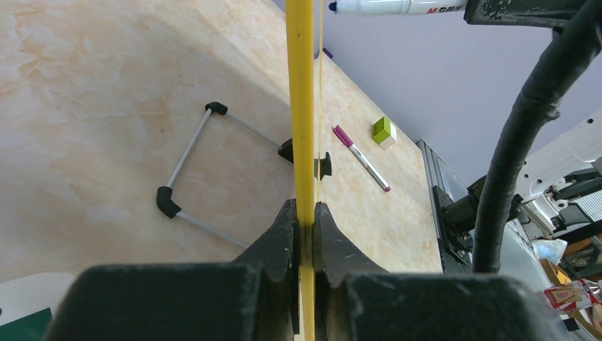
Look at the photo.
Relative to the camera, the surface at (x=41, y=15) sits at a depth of 26.0 cm.
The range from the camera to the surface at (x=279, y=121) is 42.2 cm.
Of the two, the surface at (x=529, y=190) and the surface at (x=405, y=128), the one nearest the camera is the surface at (x=529, y=190).
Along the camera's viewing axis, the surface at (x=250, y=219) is 28.8 cm out.
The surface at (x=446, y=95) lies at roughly 80.5 cm from the camera.
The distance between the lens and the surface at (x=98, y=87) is 25.7 cm.
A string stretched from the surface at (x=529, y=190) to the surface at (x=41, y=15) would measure 66.4 cm.
